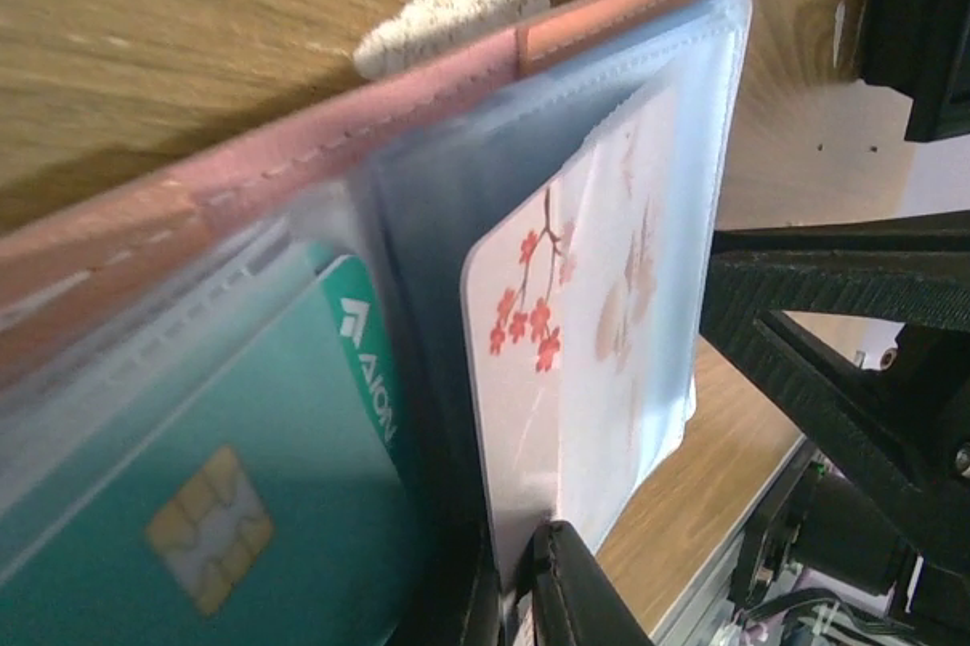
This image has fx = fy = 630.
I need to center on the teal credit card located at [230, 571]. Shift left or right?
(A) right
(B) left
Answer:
B
